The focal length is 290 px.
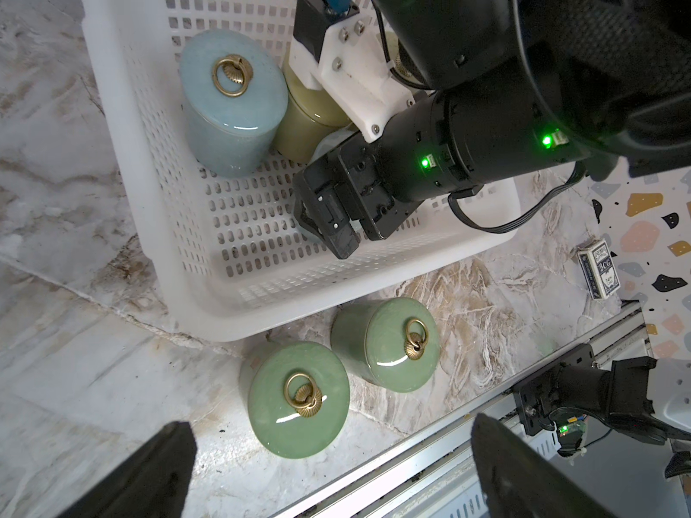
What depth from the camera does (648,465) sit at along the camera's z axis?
550 mm

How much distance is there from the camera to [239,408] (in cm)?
26.9

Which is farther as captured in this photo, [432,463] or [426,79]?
[432,463]

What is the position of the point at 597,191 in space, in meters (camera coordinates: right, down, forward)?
(0.531, -0.132, 0.641)

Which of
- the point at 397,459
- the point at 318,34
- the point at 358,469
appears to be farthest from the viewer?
the point at 397,459

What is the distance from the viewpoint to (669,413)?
32.4 cm

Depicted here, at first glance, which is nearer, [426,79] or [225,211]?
[426,79]

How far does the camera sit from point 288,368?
8.19 inches

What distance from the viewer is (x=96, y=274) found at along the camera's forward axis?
237 millimetres

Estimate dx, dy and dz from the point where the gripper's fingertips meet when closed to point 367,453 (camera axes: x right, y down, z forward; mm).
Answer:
(28, 149, 225)

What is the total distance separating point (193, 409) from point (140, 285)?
114mm

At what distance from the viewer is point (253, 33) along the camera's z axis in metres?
0.269

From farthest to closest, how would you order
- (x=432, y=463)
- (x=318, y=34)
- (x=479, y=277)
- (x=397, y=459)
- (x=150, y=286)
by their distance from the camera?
(x=479, y=277)
(x=432, y=463)
(x=397, y=459)
(x=150, y=286)
(x=318, y=34)

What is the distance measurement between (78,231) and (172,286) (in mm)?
143

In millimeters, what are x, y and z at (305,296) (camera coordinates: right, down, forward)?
(-30, 26, 209)

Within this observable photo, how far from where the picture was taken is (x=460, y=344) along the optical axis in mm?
398

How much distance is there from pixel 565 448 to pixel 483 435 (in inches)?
20.05

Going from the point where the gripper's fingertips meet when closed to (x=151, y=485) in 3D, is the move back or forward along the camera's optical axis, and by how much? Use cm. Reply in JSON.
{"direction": "back", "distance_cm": 2.4}

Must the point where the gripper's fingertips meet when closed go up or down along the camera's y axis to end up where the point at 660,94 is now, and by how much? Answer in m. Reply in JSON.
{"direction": "up", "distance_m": 0.100}

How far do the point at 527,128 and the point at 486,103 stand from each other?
21mm

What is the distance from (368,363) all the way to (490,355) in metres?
0.261

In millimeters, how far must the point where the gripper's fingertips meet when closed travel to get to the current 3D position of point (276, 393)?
122

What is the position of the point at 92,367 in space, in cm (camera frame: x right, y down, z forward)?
(-20.8, 8.3, 22.7)

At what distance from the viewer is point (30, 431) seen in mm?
205

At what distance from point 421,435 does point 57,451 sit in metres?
0.351

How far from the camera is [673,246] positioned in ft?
1.814

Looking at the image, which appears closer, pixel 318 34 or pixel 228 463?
pixel 318 34
